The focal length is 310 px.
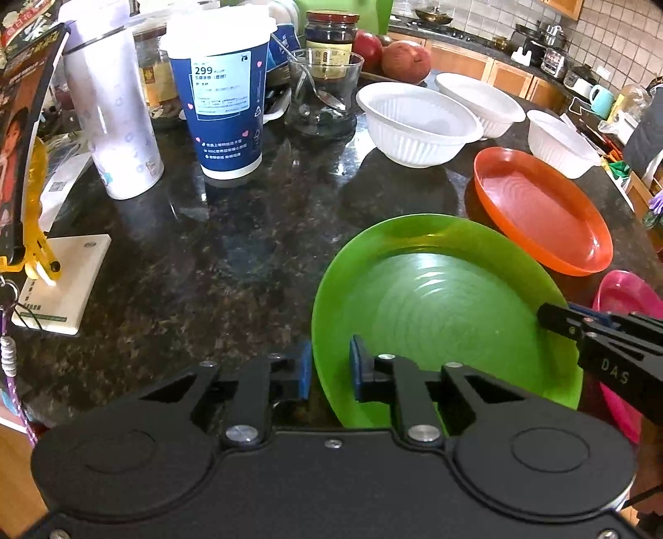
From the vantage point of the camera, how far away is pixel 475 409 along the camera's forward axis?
66 mm

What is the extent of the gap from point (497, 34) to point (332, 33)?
3.247 metres

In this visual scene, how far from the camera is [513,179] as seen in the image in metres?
0.319

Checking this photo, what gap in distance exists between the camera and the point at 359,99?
26.6cm

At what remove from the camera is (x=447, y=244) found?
227 millimetres

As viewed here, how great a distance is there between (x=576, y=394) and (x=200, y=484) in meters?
0.211

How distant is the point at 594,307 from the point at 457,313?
0.144 meters

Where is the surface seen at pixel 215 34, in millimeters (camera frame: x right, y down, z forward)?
(-83, -163, 156)

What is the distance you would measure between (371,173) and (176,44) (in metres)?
0.215

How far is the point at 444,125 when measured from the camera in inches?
12.44

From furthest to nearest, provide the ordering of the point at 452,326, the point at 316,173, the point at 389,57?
the point at 389,57
the point at 316,173
the point at 452,326

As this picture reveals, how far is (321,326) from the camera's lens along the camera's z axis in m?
0.168

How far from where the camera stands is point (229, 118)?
0.218m

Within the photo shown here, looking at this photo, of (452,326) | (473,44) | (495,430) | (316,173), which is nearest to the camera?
(495,430)

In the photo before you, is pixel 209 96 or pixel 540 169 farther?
pixel 540 169

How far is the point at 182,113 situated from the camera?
0.314m

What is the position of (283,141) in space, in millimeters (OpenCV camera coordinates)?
(-58, -143, 320)

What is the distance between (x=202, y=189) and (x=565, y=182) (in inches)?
17.03

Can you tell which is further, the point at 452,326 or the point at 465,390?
the point at 452,326

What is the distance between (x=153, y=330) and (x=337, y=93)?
0.952 feet

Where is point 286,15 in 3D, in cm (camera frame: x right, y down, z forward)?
(-8.5, -44.7, 40.0)

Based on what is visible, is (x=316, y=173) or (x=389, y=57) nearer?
(x=316, y=173)

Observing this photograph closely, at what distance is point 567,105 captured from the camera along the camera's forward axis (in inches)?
70.27
